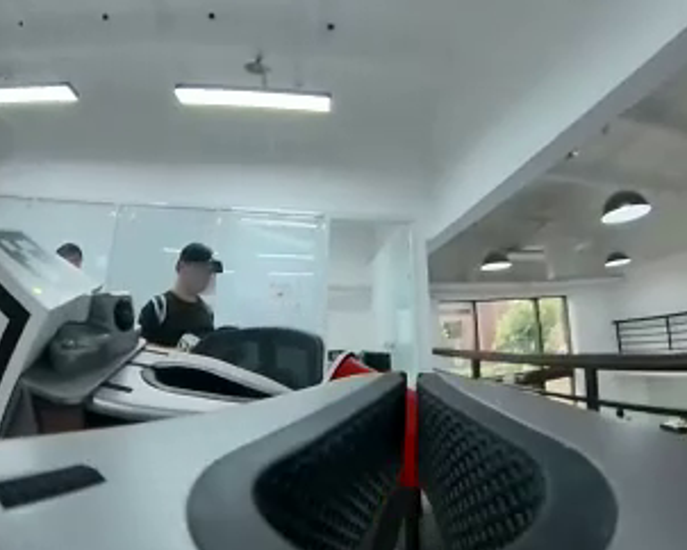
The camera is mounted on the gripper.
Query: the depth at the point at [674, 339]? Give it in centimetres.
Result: About 461.1 centimetres.
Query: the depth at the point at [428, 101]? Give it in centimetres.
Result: About 328.5 centimetres.
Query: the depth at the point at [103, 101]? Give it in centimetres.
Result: About 327.1 centimetres.
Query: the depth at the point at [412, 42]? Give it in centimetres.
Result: About 258.1 centimetres.
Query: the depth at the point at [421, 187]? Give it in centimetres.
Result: About 366.8 centimetres.
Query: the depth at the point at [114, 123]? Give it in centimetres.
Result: About 351.6 centimetres.
